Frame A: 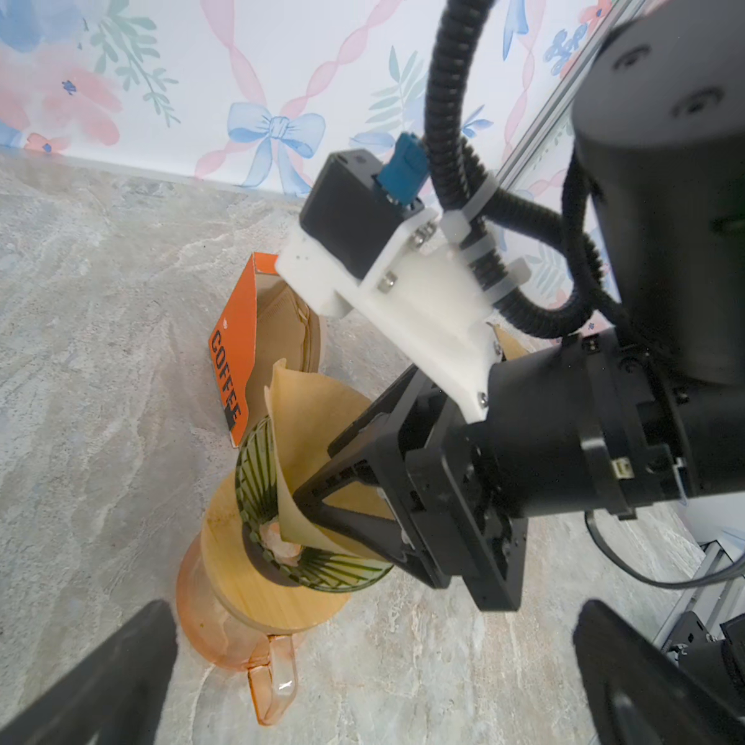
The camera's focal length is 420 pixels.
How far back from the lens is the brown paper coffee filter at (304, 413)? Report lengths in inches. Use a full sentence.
The camera is separated from the brown paper coffee filter at (304, 413) by 8.7 in.
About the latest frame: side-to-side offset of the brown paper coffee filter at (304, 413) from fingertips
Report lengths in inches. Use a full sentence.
Measured sideways from the fingers, the position of the brown paper coffee filter at (304, 413) is 1.5 in left.
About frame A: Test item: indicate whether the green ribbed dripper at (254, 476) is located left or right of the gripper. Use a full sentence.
The lateral correction needed for the green ribbed dripper at (254, 476) is to the left.
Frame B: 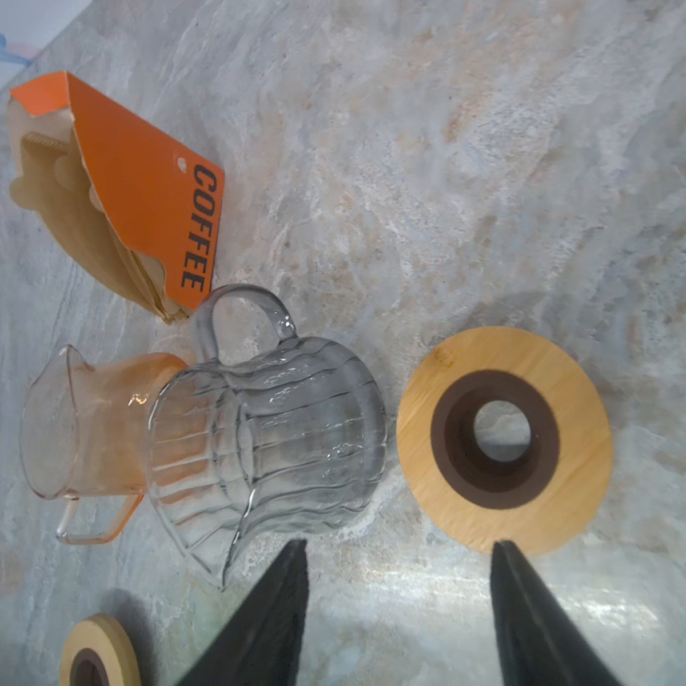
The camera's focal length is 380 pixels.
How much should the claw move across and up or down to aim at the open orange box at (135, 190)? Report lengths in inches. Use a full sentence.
The horizontal and vertical correction to target the open orange box at (135, 190) is 6.5 in left and 2.3 in up.
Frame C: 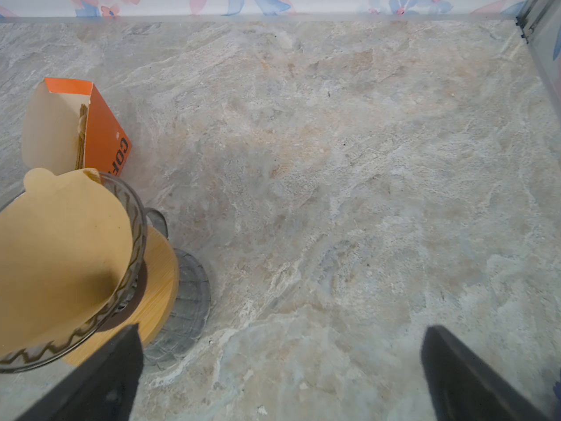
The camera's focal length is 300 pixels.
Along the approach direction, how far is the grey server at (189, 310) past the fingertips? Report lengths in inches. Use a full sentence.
Ignoring sideways offset, the grey server at (189, 310) is ahead of the fingertips along the approach axis by 5.3 in.
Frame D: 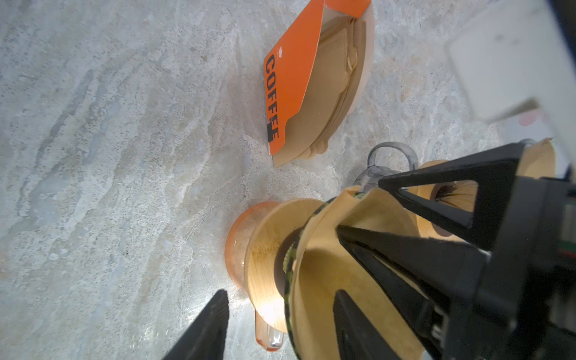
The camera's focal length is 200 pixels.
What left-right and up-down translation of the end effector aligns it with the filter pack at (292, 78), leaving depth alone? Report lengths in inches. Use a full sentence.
The horizontal and vertical correction to target the filter pack at (292, 78) is 0.5 in right and 3.4 in up.
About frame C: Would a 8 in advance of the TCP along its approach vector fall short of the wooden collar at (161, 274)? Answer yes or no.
no
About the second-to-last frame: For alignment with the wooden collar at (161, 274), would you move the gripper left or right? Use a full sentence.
To center on the wooden collar at (161, 274), the arm must translate left.
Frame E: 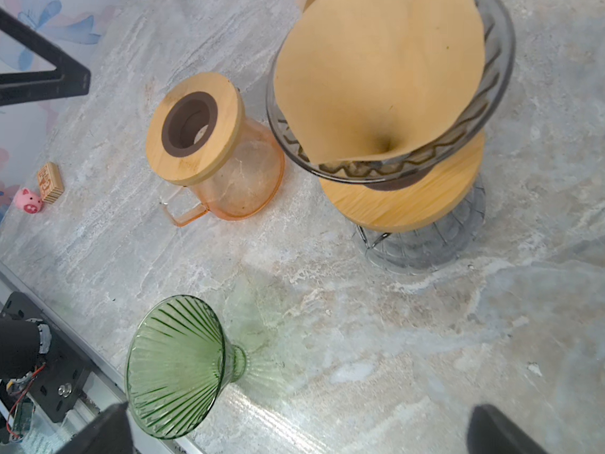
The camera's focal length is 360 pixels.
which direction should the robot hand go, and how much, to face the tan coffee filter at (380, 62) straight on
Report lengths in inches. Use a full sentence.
To aim the arm at the tan coffee filter at (380, 62), jog it 1.8 in right and 2.8 in up.
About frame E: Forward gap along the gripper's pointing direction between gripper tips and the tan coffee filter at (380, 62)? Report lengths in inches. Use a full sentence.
The approach depth from the fingertips to the tan coffee filter at (380, 62) is about 5.9 in.
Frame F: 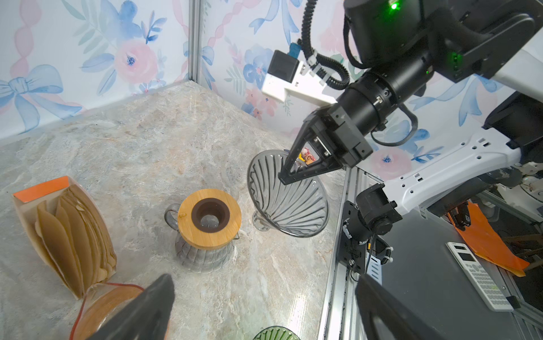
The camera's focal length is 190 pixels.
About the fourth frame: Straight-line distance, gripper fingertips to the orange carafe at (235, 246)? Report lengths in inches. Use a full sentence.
Distance from the claw tips to the orange carafe at (235, 246) is estimated at 6.0 in.
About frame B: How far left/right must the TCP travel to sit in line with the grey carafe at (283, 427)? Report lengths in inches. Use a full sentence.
The arm's lateral step to align the jaws with the grey carafe at (283, 427) is 2.0 in left.
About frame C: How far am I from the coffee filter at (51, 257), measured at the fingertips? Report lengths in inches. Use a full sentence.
Distance from the claw tips to the coffee filter at (51, 257) is estimated at 7.6 in.
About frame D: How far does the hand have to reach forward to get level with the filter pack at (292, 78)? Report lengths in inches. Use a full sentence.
For the fingertips to be even with the filter pack at (292, 78), the arm must advance 6.1 in.
